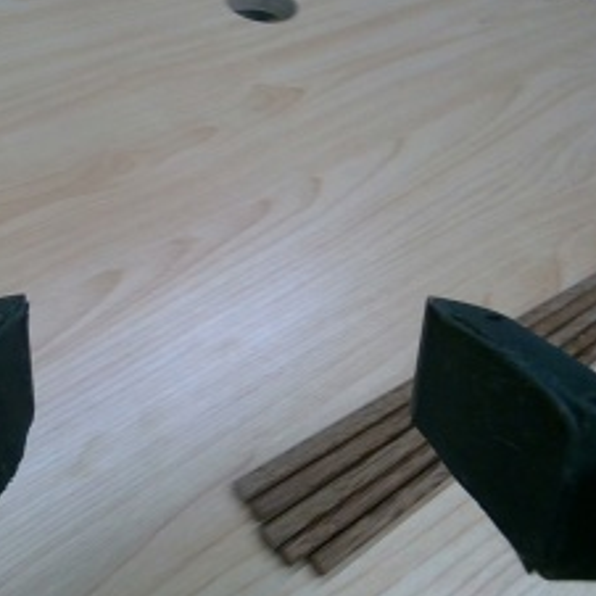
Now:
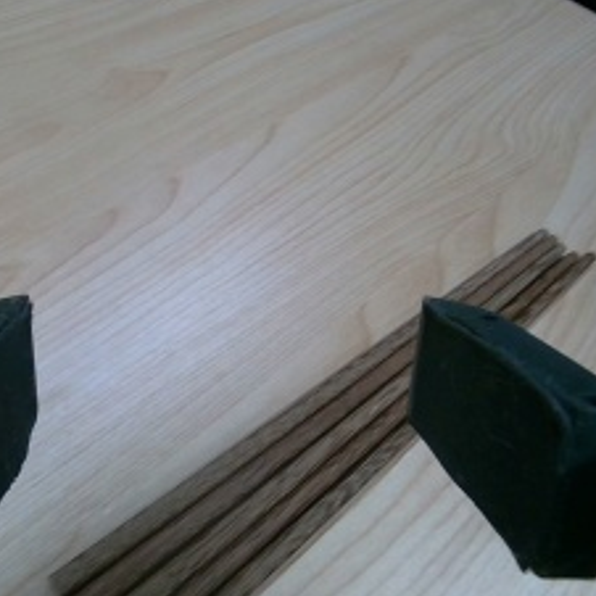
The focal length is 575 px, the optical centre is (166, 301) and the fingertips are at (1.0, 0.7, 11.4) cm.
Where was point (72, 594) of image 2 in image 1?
[255, 497]
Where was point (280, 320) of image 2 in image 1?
[415, 301]
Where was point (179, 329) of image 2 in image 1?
[328, 301]
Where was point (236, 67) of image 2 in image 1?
[364, 87]
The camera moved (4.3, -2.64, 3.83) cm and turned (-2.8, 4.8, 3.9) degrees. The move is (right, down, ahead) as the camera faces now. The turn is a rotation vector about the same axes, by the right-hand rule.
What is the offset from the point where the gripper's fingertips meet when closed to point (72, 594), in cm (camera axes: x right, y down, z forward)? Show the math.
Match in image 1: (255, 497)
Lens distortion: small
Without the rotation = (255, 497) rotated by (2.8, -4.8, -3.9) degrees = (217, 460)
Disparity in x = 217 - 72 = 145 px
Pixels from centre = 217 - 166 = 51 px
Depth = (focal length · move right - pixels from centre · move ahead) / disparity = (575 · 4.3 - 51 · 3.83) / 145 = (2472.5 - 195.33) / 145 = 2277.17 / 145 = 15.7 cm
Right of the camera = (x - centre x) · depth / focal length = (72 - 166) · 15.7 / 575 = -2.6 cm
Down from the camera = (y - centre y) · depth / focal length = (594 - 301) · 15.7 / 575 = 8.0 cm
From the fingertips = (right, down, depth) - fingertips = (-2.6, 8.0, 15.7) - (1.0, 0.7, 11.4) = (-3.6, 7.3, 4.3) cm
Is that point where the fingertips would close? no
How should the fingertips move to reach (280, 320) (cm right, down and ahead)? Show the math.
Match in image 1: (415, 301)
Lens distortion: small
Without the rotation = (415, 301) rotated by (2.8, -4.8, -3.9) degrees = (359, 258)
Disparity in x = 359 - 280 = 79 px
Pixels from centre = 359 - 166 = 193 px
Depth = (focal length · move right - pixels from centre · move ahead) / disparity = (575 · 4.3 - 193 · 3.83) / 79 = (2472.5 - 739.19) / 79 = 1733.31 / 79 = 21.9 cm
Right of the camera = (x - centre x) · depth / focal length = (280 - 166) · 21.9 / 575 = 4.3 cm
Down from the camera = (y - centre y) · depth / focal length = (320 - 301) · 21.9 / 575 = 0.7 cm
From the fingertips = (right, down, depth) - fingertips = (4.3, 0.7, 21.9) - (1.0, 0.7, 11.4) = (3.3, 0.0, 10.5) cm
Is that point where the fingertips would close? no
